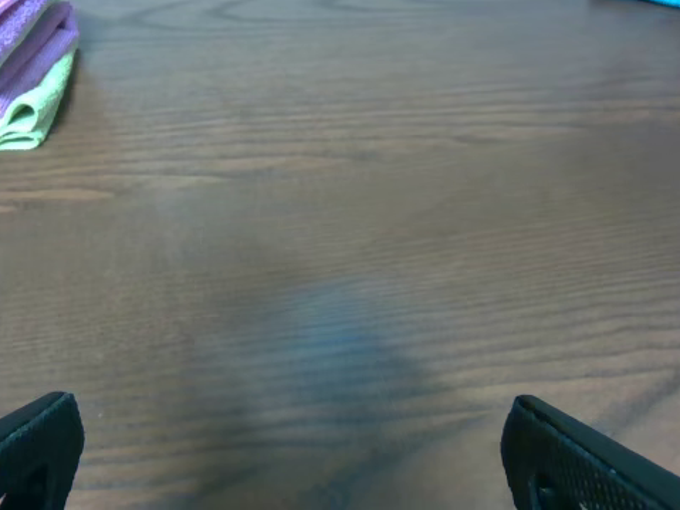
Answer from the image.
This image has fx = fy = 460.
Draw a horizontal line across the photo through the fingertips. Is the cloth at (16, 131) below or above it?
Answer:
above
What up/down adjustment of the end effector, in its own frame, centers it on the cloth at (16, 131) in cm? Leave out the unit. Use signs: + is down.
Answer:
-1.0
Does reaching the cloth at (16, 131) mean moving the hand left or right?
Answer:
left
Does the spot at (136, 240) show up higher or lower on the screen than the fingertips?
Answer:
higher
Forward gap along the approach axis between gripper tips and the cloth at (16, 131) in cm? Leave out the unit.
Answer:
24.7
